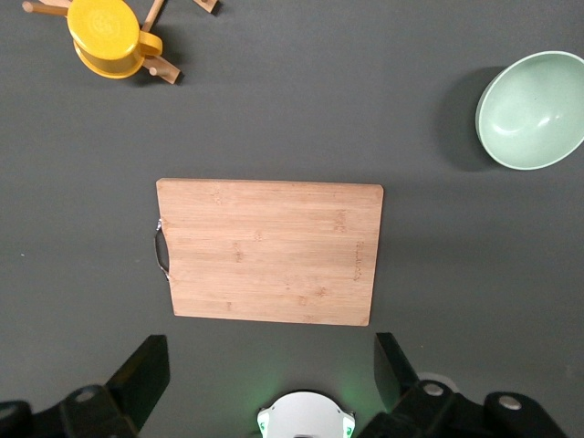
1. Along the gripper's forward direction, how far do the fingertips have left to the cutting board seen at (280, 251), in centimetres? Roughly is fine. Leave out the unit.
38
